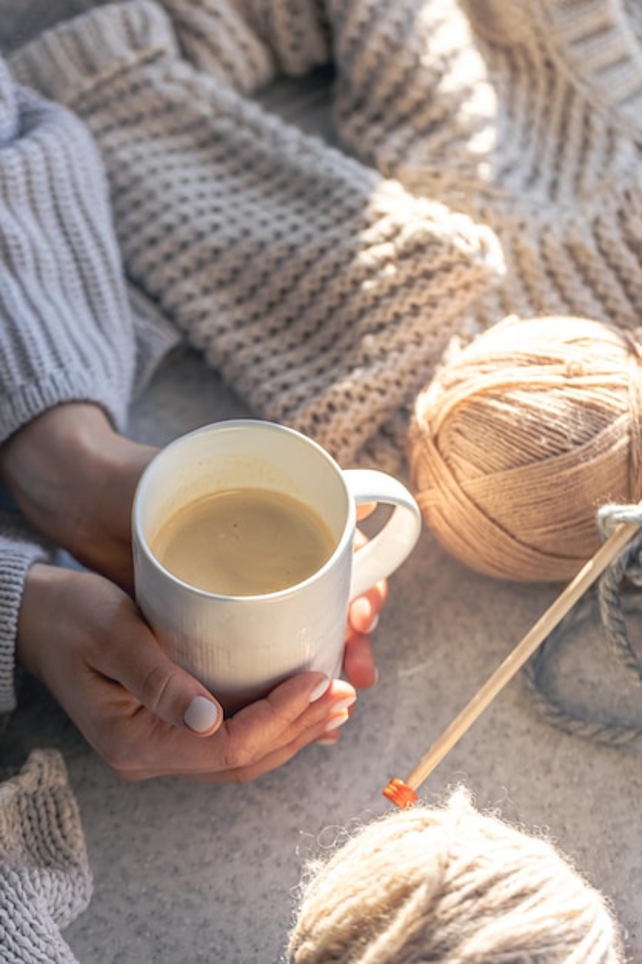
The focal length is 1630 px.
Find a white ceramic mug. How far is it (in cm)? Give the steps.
Location: (280, 616)
Endpoints: (210, 690), (311, 441)
Apparent size = √((311 − 210)² + (690 − 441)²) = 269 px
True size ≈ 9.9 cm
Distance from the camera = focal length × true size / apparent size = 1630 × 9.9 / 269 = 60.0 cm
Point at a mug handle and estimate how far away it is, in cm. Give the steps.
Location: (388, 533)
Endpoints: (371, 587), (385, 473)
Apparent size = √((385 − 371)² + (587 − 473)²) = 115 px
True size ≈ 4.5 cm
Distance from the camera = focal length × true size / apparent size = 1630 × 4.5 / 115 = 63.8 cm
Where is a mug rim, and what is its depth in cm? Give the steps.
Location: (228, 427)
Endpoints: (131, 512), (356, 508)
Apparent size = √((356 − 131)² + (512 − 508)²) = 225 px
True size ≈ 7.9 cm
Distance from the camera = focal length × true size / apparent size = 1630 × 7.9 / 225 = 57.2 cm
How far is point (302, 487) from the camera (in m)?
0.614
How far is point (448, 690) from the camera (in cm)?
71.7
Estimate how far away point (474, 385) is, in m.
0.696
